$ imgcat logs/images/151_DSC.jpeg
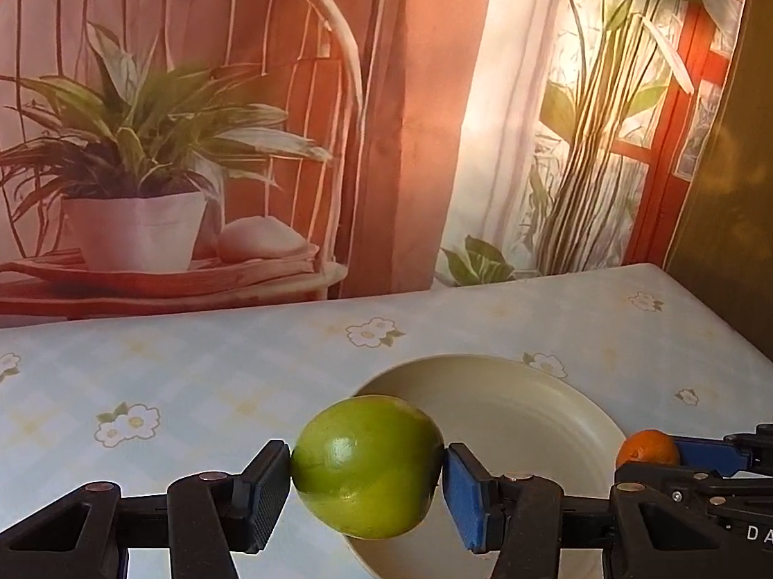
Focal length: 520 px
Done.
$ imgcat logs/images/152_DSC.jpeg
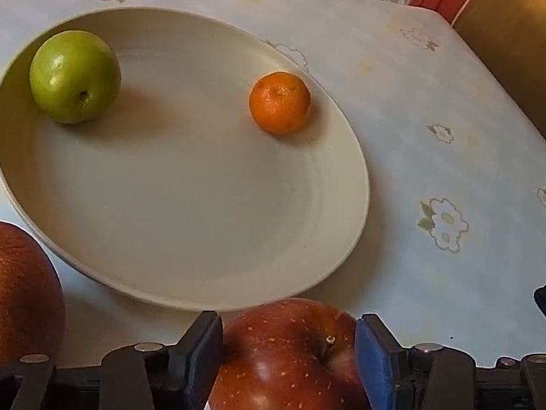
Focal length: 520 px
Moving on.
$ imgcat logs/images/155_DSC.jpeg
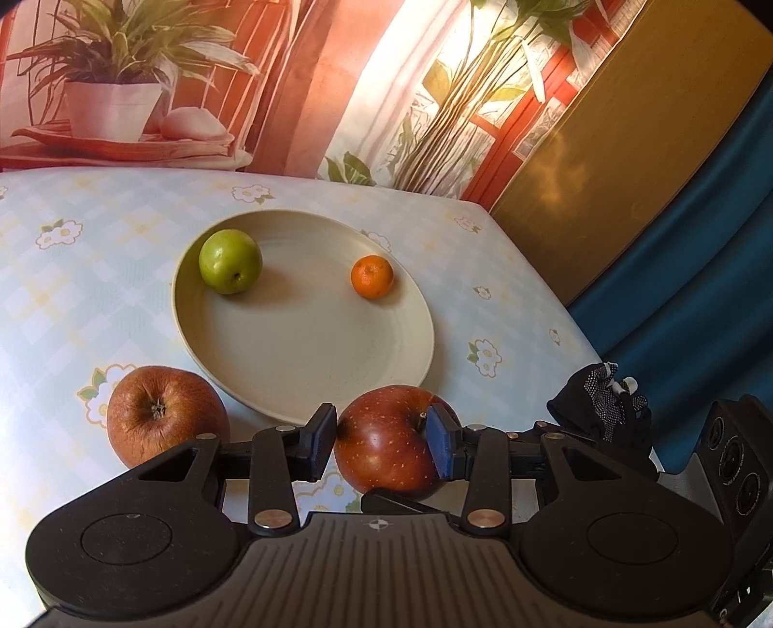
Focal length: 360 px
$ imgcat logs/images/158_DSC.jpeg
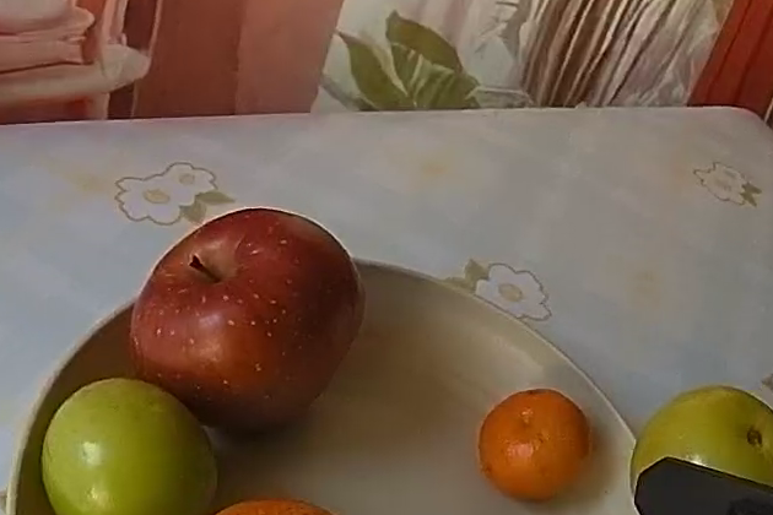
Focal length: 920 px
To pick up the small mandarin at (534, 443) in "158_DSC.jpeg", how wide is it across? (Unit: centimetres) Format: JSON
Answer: {"value_cm": 3.6}
